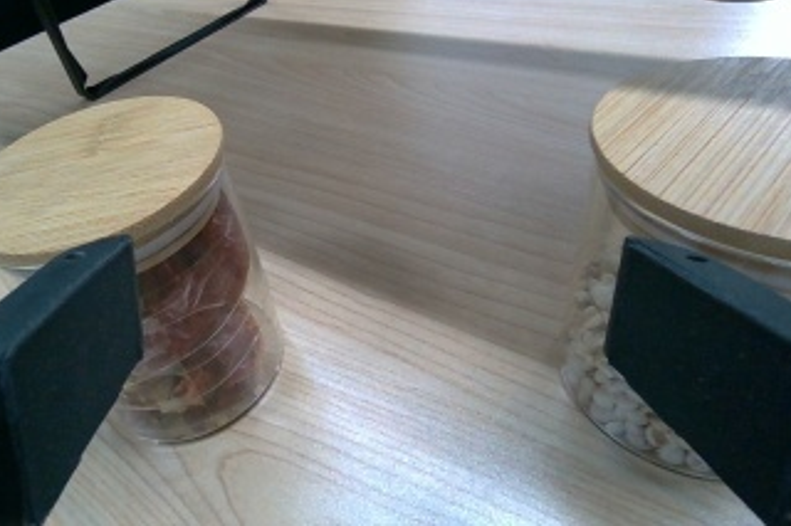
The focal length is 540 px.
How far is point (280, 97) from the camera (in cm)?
33.3
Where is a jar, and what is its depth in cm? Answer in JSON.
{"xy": [112, 174], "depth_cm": 13.1}
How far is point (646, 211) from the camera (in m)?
0.10
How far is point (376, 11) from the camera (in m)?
0.42
